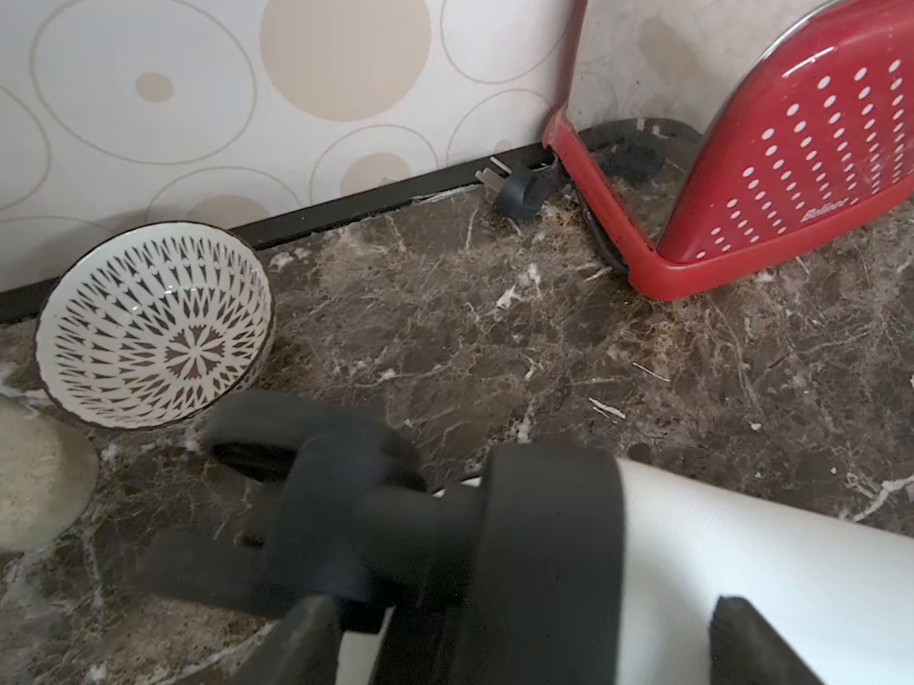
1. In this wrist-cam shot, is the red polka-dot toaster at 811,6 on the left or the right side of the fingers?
Going by the photo, right.
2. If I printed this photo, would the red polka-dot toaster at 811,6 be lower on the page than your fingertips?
No.
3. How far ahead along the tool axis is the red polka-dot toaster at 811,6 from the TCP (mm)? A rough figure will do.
The red polka-dot toaster at 811,6: 224 mm.
